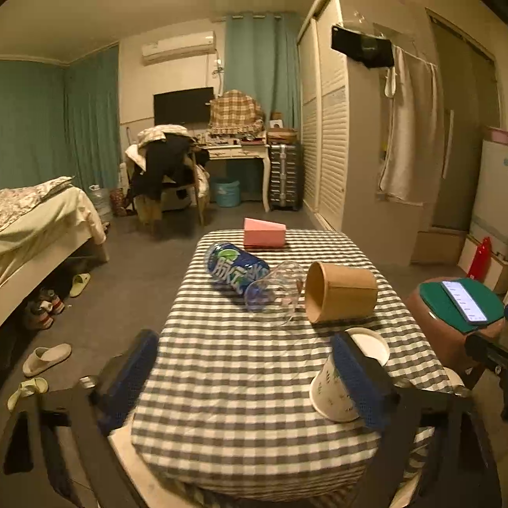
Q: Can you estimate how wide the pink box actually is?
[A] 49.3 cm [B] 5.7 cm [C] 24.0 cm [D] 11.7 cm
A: B
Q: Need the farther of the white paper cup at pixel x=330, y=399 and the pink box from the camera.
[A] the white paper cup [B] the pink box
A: B
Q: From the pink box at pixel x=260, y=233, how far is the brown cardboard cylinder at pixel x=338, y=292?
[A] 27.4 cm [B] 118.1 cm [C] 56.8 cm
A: A
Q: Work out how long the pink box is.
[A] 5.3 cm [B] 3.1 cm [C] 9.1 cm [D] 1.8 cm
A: C
